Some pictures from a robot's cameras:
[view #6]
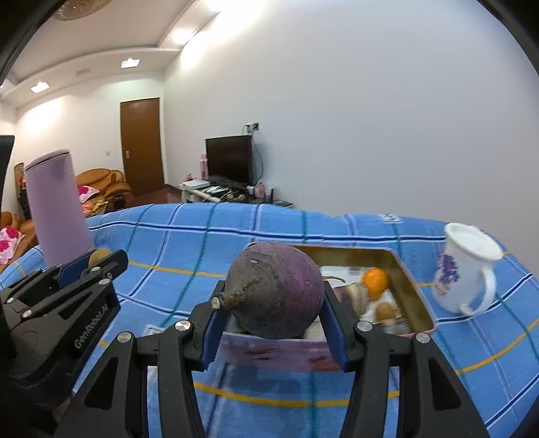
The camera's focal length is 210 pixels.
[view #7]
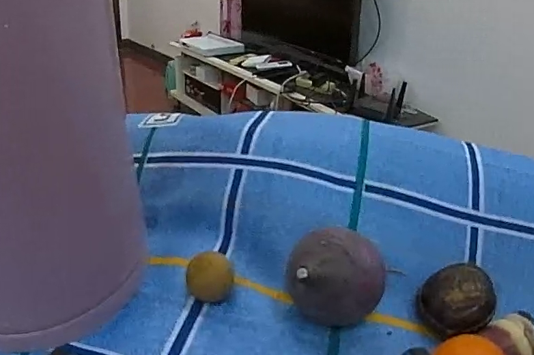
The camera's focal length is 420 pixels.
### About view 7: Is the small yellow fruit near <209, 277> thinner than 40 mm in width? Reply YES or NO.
YES

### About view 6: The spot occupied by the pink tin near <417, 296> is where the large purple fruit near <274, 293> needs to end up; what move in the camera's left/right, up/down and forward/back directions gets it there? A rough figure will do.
right 152 mm, down 42 mm, forward 85 mm

